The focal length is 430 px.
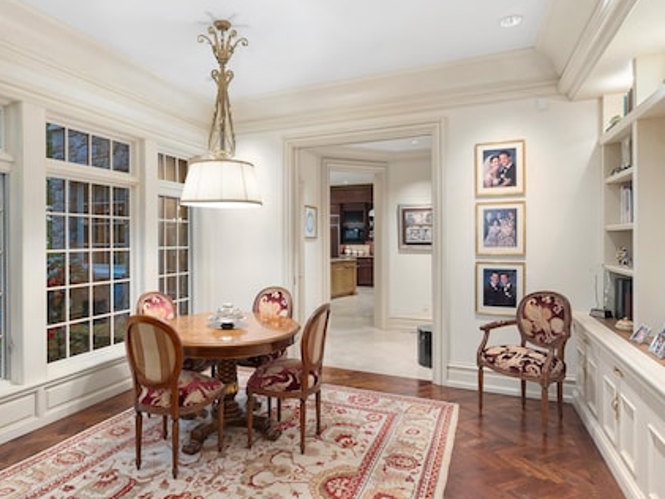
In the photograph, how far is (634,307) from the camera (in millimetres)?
3005

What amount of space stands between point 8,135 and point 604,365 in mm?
4390

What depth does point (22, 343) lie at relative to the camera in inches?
117

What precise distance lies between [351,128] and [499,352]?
2.59 meters

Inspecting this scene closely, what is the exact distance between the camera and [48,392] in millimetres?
3140

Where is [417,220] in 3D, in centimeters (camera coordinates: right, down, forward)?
(133, -47, 711)

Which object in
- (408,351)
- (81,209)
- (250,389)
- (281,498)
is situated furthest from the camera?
(408,351)

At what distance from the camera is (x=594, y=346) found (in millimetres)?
3167

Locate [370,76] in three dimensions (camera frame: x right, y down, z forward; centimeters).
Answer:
(36, -172, 438)

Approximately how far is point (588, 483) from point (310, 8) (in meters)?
3.46

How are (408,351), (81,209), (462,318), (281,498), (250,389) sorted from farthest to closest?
(408,351), (462,318), (81,209), (250,389), (281,498)

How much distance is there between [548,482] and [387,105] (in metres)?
3.43

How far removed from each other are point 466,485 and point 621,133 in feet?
8.94

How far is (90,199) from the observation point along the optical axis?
3.72 metres

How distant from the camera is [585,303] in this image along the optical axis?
156 inches

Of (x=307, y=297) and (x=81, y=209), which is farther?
(x=307, y=297)

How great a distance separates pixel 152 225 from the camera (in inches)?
165

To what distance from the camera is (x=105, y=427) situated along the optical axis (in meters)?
3.12

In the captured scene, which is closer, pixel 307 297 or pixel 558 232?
pixel 558 232

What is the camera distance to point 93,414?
11.1 ft

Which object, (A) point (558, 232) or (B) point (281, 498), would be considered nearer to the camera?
(B) point (281, 498)

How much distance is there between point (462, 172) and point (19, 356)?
401 cm

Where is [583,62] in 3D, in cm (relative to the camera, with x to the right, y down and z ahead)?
(181, -137, 334)
